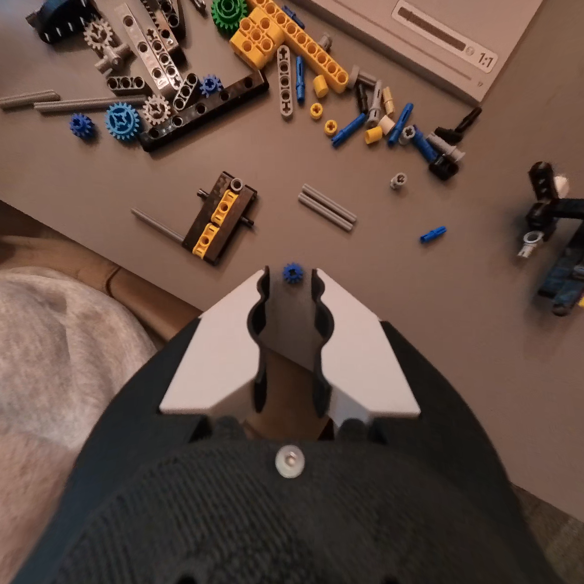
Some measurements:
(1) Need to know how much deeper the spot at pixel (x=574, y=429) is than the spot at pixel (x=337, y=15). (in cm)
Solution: ~2.4 cm
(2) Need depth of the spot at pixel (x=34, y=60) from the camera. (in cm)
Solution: ~15.4 cm
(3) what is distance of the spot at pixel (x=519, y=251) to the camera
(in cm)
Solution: ~15.8 cm
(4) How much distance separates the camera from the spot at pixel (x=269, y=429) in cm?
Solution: ~19.0 cm
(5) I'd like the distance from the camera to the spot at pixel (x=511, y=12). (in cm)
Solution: ~14.1 cm
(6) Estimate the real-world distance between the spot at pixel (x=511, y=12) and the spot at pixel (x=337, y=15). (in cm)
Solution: ~9.9 cm
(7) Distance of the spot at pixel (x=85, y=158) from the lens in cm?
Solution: ~16.0 cm
